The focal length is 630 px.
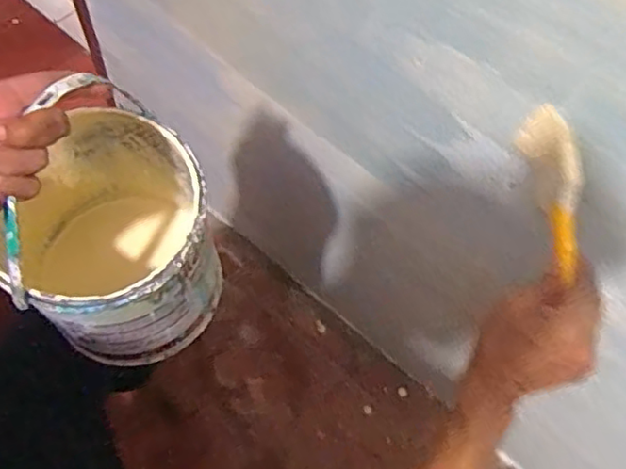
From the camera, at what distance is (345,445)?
1.139 m

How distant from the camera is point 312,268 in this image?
1.230m

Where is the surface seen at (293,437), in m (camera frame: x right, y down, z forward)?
(-0.036, 0.373, 1.157)

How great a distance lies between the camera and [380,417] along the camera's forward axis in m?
1.152

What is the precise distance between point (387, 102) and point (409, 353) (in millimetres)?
616

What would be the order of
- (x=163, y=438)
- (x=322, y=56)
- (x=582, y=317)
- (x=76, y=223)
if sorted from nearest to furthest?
1. (x=582, y=317)
2. (x=76, y=223)
3. (x=322, y=56)
4. (x=163, y=438)

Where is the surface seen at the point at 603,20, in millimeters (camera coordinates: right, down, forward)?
(217, -160, 477)

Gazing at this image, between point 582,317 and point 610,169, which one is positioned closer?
point 582,317

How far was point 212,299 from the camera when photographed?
2.034ft

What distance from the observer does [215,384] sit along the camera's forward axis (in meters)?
1.204

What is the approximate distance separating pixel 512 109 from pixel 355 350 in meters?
0.713

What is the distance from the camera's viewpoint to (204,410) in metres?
1.188

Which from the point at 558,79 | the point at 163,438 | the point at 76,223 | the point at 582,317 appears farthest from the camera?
the point at 163,438

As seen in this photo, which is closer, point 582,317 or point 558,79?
point 582,317

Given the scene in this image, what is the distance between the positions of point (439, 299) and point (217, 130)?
0.515 metres

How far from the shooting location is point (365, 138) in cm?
76.4

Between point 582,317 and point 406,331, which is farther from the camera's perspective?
point 406,331

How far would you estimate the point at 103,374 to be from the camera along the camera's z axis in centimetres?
84.4

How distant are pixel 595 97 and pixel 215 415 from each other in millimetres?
902

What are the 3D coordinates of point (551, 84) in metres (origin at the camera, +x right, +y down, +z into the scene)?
(0.205, -0.129, 0.546)

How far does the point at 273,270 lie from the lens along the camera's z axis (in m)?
1.245

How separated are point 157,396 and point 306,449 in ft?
0.976

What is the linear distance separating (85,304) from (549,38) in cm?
42.1
